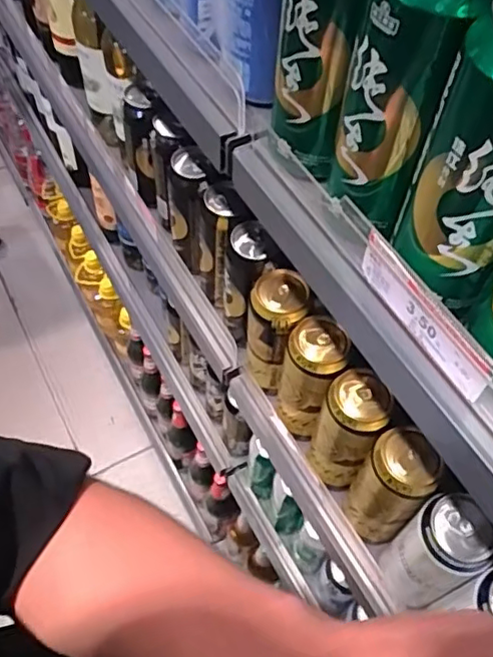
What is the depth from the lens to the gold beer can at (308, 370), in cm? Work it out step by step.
Edges: (335, 321), (283, 422)
Real span across the view ≈ 11.9 cm
Span in the image = √((335 - 283)² + (422 - 321)²) = 114 px
Focal length ≈ 600 px
Depth = focal length × real span / span in the image = 600 × 11.9 / 114 = 62.6 cm
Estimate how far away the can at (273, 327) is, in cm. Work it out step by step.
Edges: (295, 271), (248, 372)
Real span across the view ≈ 12.2 cm
Span in the image = √((295 - 248)² + (372 - 271)²) = 111 px
Depth = focal length × real span / span in the image = 600 × 12.2 / 111 = 65.9 cm
